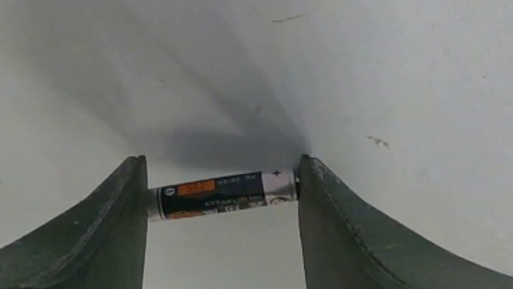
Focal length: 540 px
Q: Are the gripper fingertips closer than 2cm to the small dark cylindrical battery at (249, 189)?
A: yes
